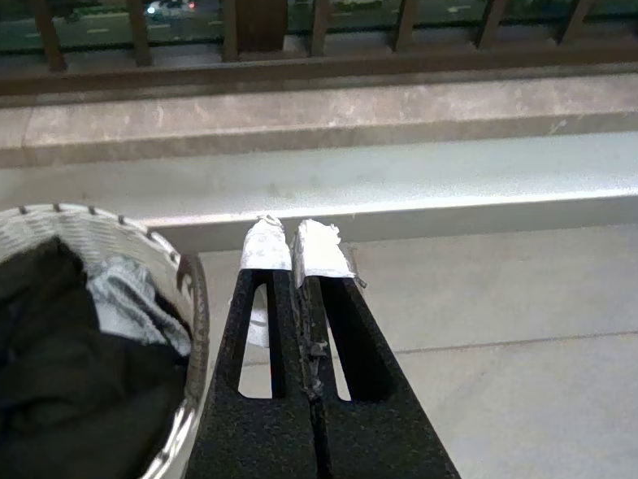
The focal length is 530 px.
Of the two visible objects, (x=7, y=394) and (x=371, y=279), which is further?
(x=371, y=279)

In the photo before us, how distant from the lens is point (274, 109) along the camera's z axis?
84.3cm

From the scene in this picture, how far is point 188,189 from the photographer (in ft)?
3.195

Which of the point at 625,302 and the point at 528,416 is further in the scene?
the point at 625,302

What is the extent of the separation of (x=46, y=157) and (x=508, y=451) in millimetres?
853

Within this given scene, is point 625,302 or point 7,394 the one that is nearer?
point 7,394

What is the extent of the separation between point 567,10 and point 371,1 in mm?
312

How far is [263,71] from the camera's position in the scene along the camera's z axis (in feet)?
2.782

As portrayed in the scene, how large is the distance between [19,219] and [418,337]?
2.183 ft

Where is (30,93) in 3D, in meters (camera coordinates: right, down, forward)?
(-0.476, -0.243, 0.812)

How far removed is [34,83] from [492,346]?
0.881 meters

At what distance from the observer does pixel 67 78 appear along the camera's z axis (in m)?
0.807

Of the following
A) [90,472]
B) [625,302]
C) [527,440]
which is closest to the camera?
[90,472]

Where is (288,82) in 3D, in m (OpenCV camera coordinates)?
(-0.053, -0.258, 0.872)

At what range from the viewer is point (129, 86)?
83.9 centimetres

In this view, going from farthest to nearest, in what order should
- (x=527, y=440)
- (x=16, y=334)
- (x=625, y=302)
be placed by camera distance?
(x=625, y=302) > (x=527, y=440) > (x=16, y=334)

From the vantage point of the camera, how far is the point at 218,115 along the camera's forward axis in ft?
2.736

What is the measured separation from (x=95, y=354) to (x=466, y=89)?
0.697 meters

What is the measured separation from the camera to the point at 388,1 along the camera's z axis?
2.802 ft

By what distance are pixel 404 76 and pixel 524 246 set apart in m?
0.431

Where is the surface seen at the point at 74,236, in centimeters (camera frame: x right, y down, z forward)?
(-30.2, -0.5, 61.2)

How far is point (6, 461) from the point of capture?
420 millimetres

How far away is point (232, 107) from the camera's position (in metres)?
0.845
